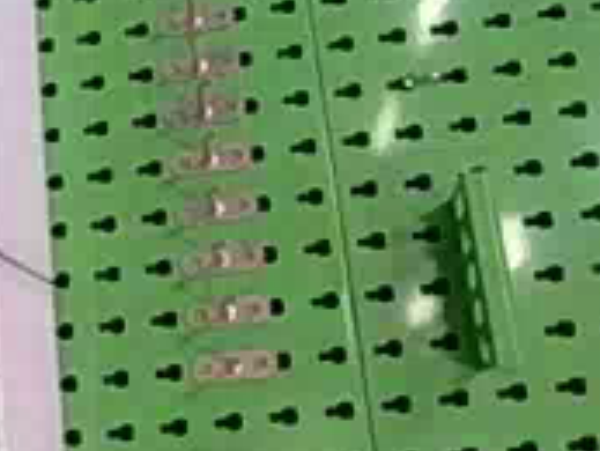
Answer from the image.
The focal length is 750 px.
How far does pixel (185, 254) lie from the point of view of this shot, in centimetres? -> 70.6 cm
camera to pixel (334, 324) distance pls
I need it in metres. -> 0.693 m
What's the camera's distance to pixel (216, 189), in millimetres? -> 723 mm
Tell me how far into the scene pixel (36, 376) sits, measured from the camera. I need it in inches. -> 23.7 in
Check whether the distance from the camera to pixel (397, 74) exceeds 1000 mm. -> no
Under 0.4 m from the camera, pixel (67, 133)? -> no
